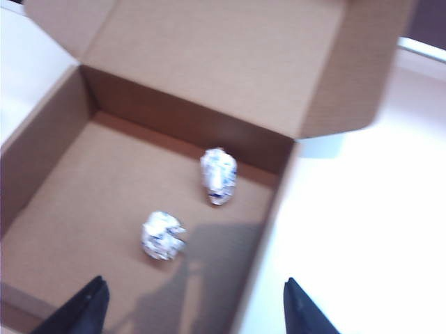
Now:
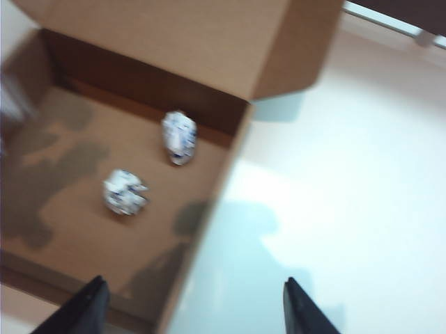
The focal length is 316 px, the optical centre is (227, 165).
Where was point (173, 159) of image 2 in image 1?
[212, 199]
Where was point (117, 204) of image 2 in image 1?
[155, 249]
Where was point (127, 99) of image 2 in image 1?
[164, 135]
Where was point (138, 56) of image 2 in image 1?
[180, 94]
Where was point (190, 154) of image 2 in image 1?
[230, 193]
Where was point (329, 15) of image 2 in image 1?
[383, 51]
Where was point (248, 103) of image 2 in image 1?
[295, 141]
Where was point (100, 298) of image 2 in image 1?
on the gripper
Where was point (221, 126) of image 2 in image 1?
[261, 164]
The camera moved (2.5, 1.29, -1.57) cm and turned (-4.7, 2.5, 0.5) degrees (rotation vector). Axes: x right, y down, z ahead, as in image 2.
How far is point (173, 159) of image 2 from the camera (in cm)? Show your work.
In image 1: (212, 199)
Lens distortion: small
With the camera's turn undone = (212, 199) rotated by (4.7, -2.5, -0.5) degrees = (198, 173)
Parallax in x = 198 - 173 = 25 px
Pixels from centre = 198 - 227 = -29 px
Depth = (focal length · move right - pixels from centre · move ahead) / parallax = (316 · 2.5 - (-29) · (-1.57)) / 25 = (790 - 45.53) / 25 = 744.47 / 25 = 29.8 cm
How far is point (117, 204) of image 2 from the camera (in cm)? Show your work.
In image 1: (155, 249)
Lens distortion: small
With the camera's turn undone = (155, 249) rotated by (4.7, -2.5, -0.5) degrees = (142, 223)
Parallax in x = 142 - 117 = 25 px
Pixels from centre = 142 - 227 = -85 px
Depth = (focal length · move right - pixels from centre · move ahead) / parallax = (316 · 2.5 - (-85) · (-1.57)) / 25 = (790 - 133.45) / 25 = 656.55 / 25 = 26.3 cm
